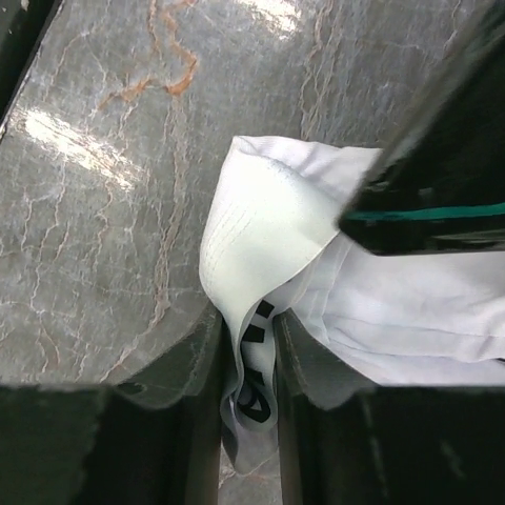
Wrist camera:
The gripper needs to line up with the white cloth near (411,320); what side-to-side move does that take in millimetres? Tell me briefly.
Close to 60 mm right.

